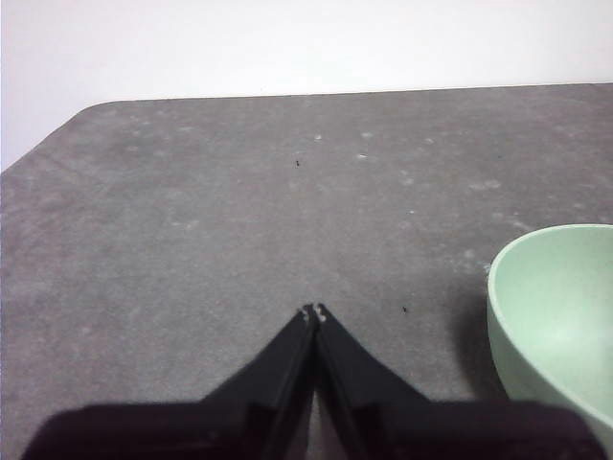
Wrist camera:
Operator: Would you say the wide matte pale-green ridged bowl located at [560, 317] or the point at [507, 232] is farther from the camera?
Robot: point at [507, 232]
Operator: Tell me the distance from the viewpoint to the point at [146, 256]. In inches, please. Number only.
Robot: 14.5
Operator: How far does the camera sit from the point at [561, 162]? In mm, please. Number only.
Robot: 503
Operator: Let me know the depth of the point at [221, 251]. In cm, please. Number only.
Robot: 37.0
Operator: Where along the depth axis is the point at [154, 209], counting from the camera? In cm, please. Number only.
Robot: 43.4
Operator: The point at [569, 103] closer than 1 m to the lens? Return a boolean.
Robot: true
